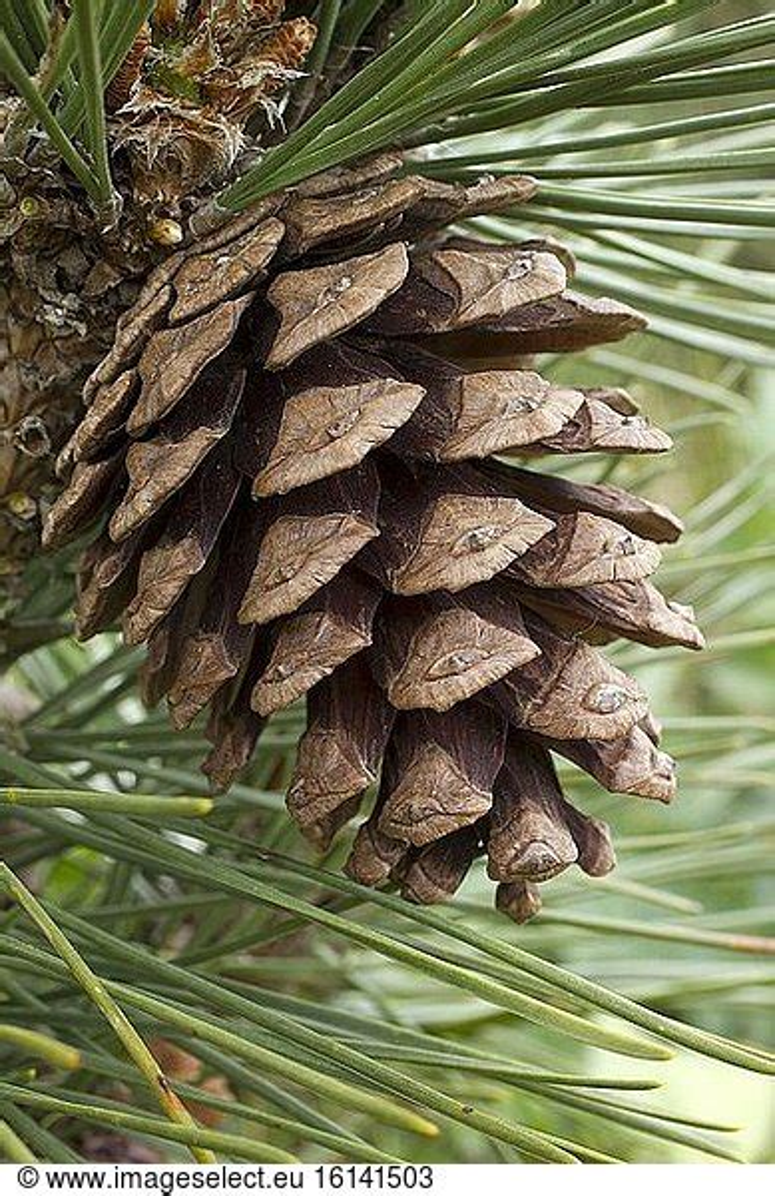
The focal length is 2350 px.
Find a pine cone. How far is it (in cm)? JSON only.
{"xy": [381, 529], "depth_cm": 24.7}
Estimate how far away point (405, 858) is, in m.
0.26
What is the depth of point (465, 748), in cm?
24.4
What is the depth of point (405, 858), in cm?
25.5
